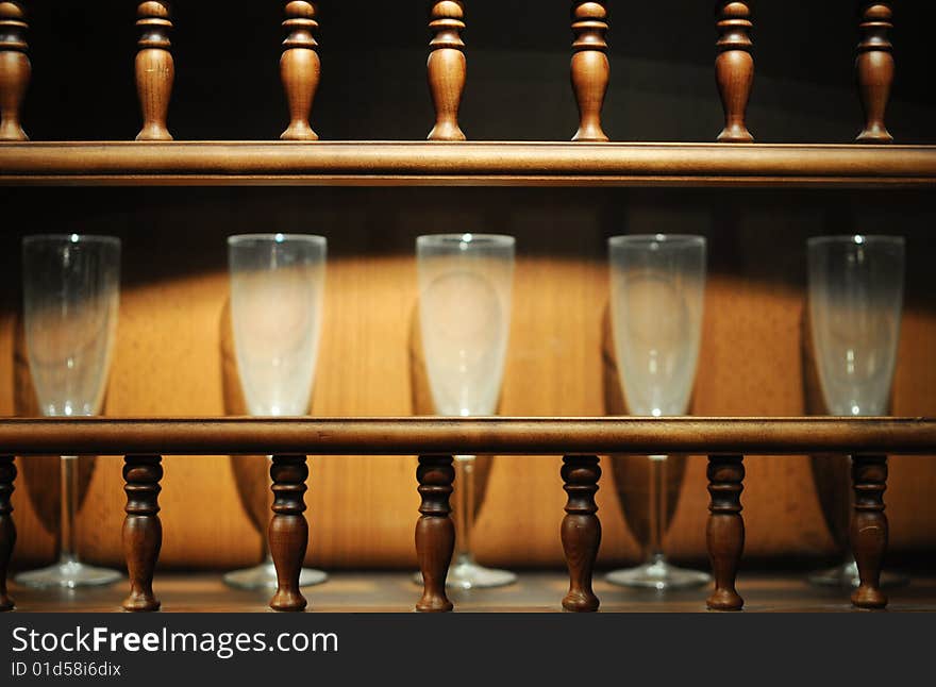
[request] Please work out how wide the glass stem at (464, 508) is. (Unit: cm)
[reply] 1.0
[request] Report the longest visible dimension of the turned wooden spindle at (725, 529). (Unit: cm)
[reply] 7.8
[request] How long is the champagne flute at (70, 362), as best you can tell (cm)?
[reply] 18.4
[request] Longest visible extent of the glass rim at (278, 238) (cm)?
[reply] 5.2
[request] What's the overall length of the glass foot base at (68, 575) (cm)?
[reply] 6.0
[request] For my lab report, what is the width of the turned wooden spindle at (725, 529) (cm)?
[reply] 1.9
